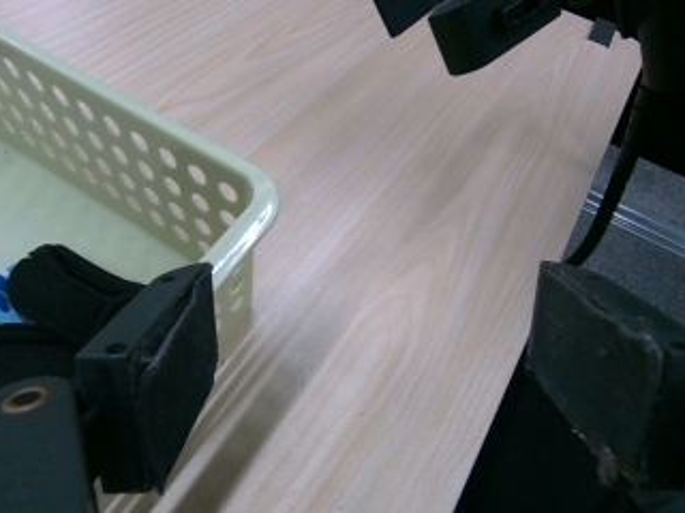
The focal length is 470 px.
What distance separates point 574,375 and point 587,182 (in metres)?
0.272

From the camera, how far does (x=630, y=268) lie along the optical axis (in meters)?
1.156

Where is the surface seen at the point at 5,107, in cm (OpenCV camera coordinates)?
(-17.2, -7.6, 23.4)

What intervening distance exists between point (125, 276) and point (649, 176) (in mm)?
1545

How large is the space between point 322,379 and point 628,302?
0.154 metres

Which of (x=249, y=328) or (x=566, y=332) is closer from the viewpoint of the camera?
(x=566, y=332)

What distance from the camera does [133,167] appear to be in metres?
0.205

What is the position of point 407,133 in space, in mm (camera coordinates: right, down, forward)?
(45, -84, 319)

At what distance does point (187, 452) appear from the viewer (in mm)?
187

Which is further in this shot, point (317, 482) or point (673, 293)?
point (673, 293)

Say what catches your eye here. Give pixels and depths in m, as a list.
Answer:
- basket wall (142,161): 0.197 m

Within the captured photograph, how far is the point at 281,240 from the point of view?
254 mm

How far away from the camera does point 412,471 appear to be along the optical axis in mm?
195

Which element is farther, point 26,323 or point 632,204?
point 632,204

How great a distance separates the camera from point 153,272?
0.231m

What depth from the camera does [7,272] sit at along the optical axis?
19.0 centimetres

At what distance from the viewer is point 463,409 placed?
214 mm

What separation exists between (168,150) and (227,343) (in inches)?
3.55
